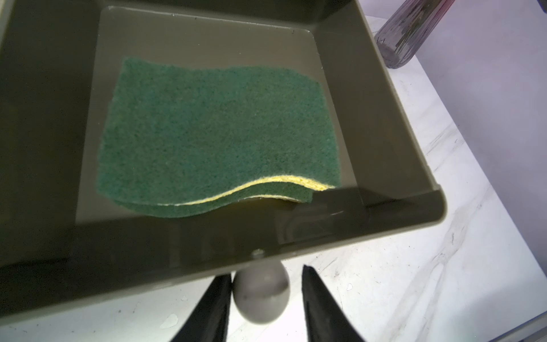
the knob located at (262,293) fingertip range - 0.014 m.
